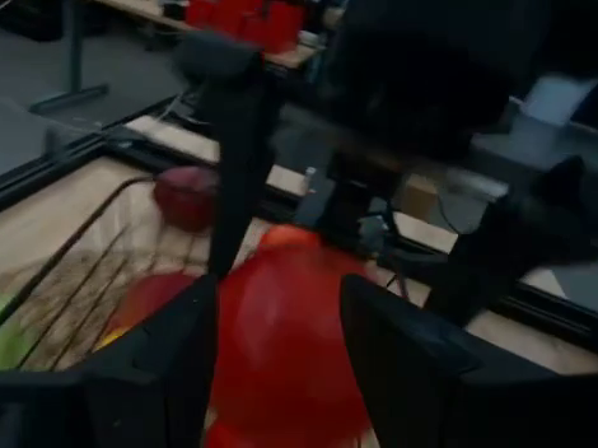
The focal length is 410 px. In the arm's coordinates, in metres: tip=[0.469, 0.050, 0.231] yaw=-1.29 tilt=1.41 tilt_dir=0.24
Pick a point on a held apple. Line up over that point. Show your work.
Held apple: pixel (283, 334)
Going straight down, the gripper lands: below the picture
Error right in the picture ≈ 0.010 m
Error up in the picture ≈ 0.017 m
Picture right, in the arm's axes = (cos(yaw), sin(yaw)) = (cos(-1.29), sin(-1.29)) = (0.277, -0.961)
Picture up, in the arm's axes = (-sin(yaw), cos(yaw)) = (0.961, 0.277)
Move = error right × picture right + error up × picture up = 0.010 × (0.277, -0.961) + 0.017 × (0.961, 0.277) = (0.019, -0.005) m
Target = tip + move = (0.469, 0.050) + (0.019, -0.005) = (0.488, 0.045) m
Length of the move = √(0.019² + (-0.005)²) = 0.01965 m
Already lined up (within 0.02 m)? 0.01965 < 0.02, so yes
